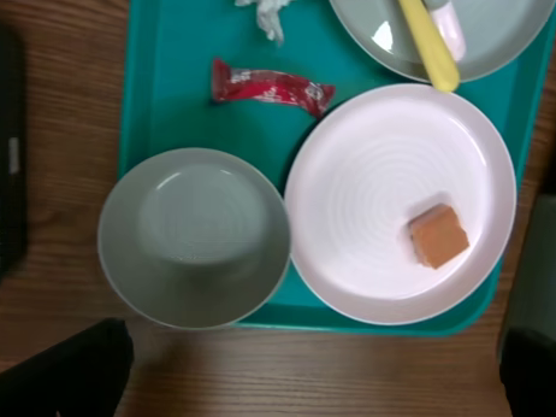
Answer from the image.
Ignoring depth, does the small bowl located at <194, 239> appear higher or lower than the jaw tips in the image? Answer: The small bowl located at <194, 239> is higher in the image.
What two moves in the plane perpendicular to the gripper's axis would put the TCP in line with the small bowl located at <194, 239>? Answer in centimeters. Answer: It's 9.2 cm left and 8.2 cm down.
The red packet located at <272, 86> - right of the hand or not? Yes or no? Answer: No
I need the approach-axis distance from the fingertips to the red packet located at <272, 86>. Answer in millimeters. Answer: 213 mm or so.
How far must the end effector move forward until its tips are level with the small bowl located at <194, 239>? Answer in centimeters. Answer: The small bowl located at <194, 239>: 18.0 cm.
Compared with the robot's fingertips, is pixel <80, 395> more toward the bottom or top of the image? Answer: Pixel <80, 395> is nearer the bottom of the image than the robot's fingertips.
